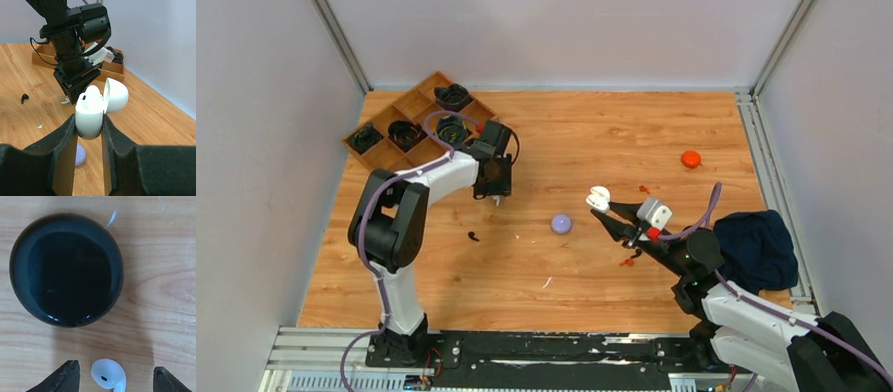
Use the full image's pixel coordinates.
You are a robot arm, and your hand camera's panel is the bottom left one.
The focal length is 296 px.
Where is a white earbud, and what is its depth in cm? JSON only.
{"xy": [110, 382], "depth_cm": 16.0}
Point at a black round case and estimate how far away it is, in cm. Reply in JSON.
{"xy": [65, 269], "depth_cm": 12.1}
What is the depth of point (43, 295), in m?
0.125
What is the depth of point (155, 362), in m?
0.160
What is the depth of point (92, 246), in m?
0.119
